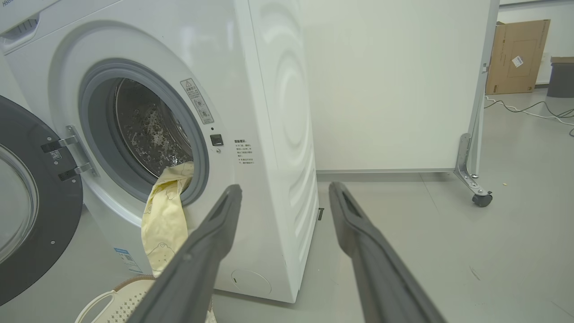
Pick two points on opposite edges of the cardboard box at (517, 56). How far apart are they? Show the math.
True span ≈ 52.4 cm
Edge pixels: (511, 93), (523, 22)
Apparent span = √((523 - 511)² + (93 - 22)²) = 72 px
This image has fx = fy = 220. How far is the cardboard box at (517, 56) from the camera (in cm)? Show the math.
Distance = focal length · true span / apparent span = 220 · 52.4 / 72 = 160.1 cm
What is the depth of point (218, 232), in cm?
8.1
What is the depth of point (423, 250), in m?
0.679
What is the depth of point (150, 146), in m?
0.607
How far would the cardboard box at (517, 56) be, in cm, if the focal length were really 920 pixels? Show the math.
Distance = focal length · true span / apparent span = 920 · 52.4 / 72 = 669.6 cm
